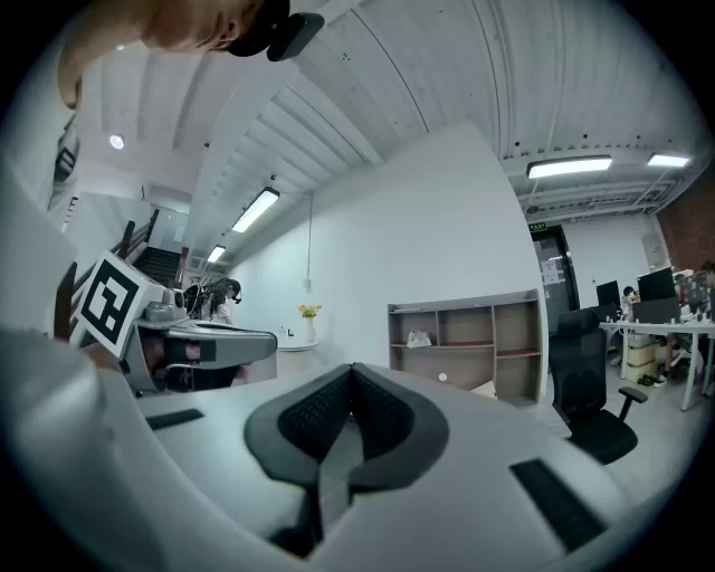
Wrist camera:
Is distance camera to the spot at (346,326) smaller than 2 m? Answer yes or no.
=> Yes.
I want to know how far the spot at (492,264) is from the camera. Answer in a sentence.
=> Measured from the camera, the spot at (492,264) is 0.87 m away.
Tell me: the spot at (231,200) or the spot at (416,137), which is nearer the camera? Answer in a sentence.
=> Looking at the spot at (231,200) and the spot at (416,137), the camera sits closer to the spot at (416,137).
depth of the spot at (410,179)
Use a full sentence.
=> The distance between the camera and the spot at (410,179) comes out to 1.29 m.
